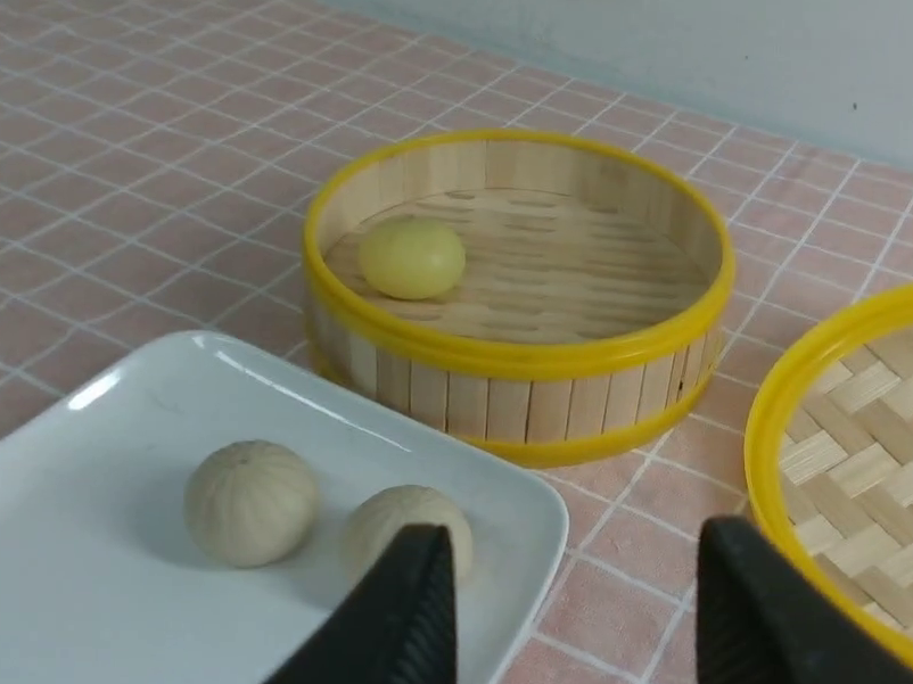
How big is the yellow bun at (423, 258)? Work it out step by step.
True size: about 5.4 cm
Edges: (359, 258), (465, 258)
Size in pixels = 465 - 359 = 106 px
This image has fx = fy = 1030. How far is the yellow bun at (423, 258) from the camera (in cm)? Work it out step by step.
Depth = focal length * true size / size in pixels = 1030 * 5.4 / 106 = 52.5 cm
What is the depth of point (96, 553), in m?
0.421
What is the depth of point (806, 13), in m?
0.744
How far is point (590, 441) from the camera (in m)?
0.481
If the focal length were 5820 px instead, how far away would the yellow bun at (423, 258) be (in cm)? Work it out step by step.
Depth = focal length * true size / size in pixels = 5820 * 5.4 / 106 = 296.5 cm
